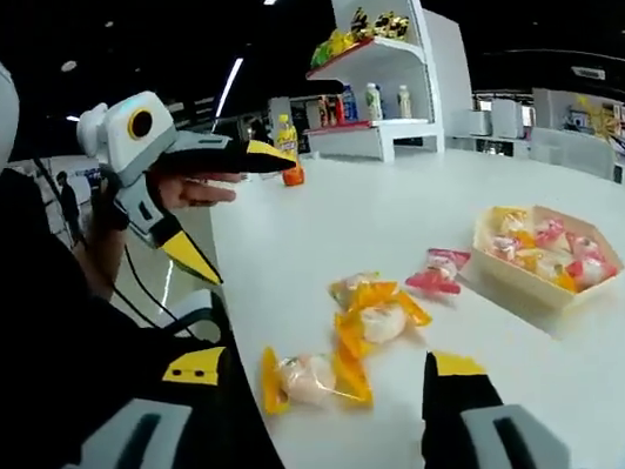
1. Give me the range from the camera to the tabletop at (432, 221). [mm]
About 343 millimeters
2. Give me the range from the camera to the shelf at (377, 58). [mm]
About 925 millimeters
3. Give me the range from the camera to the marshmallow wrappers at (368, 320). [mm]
About 166 millimeters
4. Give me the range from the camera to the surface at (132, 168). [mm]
About 168 millimeters
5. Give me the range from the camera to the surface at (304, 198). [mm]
About 586 millimeters
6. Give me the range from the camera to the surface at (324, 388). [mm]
About 127 millimeters
